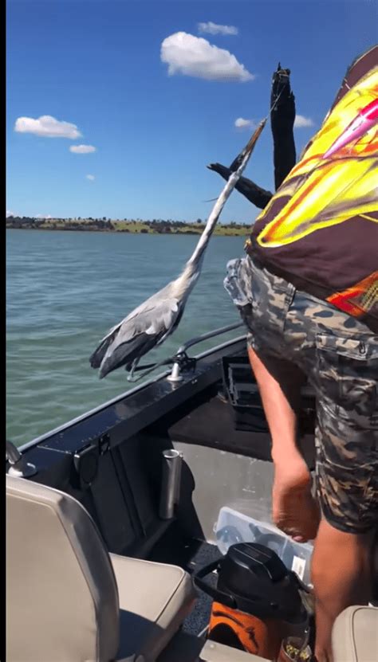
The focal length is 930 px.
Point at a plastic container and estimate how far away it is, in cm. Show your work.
Pixel: (262, 535)
Endpoints: (218, 519), (309, 562)
Apparent size = √((309 − 218)² + (562 − 519)²) = 101 px
Real size ≈ 27.4 cm
Depth = focal length × real size ÷ apparent size = 930 × 27.4 ÷ 101 = 252.3 cm
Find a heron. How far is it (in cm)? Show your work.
Pixel: (168, 297)
Endpoints: (104, 376), (266, 118)
Apparent size = √((266 − 104)² + (376 − 118)²) = 305 px
Real size ≈ 93.5 cm
Depth = focal length × real size ÷ apparent size = 930 × 93.5 ÷ 305 = 285.1 cm
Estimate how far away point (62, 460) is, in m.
2.295
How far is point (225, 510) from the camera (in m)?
2.589
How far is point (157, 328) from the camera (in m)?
2.821
